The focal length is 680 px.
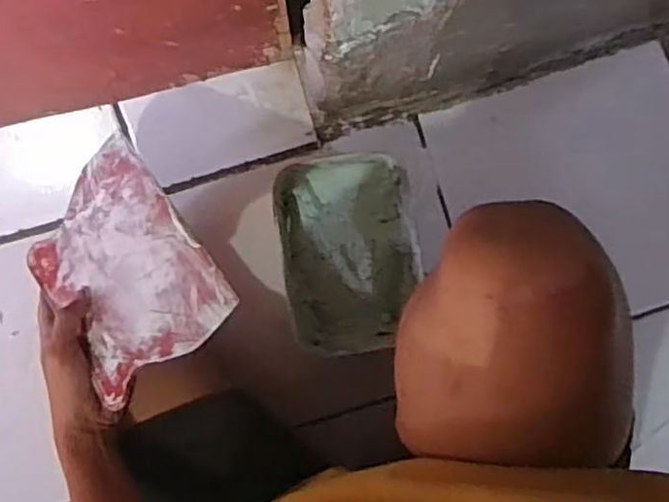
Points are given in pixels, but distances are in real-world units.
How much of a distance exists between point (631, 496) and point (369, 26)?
0.328 metres

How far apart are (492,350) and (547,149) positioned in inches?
19.06

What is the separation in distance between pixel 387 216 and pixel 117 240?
283 millimetres

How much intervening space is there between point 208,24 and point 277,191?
187 mm

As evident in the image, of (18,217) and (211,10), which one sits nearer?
(211,10)

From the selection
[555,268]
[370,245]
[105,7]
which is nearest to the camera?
[555,268]

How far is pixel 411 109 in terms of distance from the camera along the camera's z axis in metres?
0.750

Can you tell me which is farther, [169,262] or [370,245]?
[370,245]

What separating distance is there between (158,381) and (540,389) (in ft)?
1.270

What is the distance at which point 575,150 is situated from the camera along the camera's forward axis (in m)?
0.783

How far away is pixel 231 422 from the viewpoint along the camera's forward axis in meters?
0.605

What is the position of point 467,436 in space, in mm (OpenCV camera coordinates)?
(79, 110, 399)

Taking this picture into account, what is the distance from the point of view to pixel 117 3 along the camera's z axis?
47.5cm

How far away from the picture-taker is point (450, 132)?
0.763m

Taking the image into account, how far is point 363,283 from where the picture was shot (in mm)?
720

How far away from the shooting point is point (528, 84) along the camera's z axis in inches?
30.05

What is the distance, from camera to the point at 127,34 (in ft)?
1.715

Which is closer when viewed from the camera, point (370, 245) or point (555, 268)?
point (555, 268)

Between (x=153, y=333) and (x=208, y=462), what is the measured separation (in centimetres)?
13.9

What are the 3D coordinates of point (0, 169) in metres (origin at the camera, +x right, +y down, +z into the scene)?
(-0.351, -0.086, 0.719)

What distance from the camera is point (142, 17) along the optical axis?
1.664ft

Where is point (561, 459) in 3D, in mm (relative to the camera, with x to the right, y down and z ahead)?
(129, 118, 381)

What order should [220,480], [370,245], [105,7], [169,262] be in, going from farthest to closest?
[370,245] → [220,480] → [169,262] → [105,7]
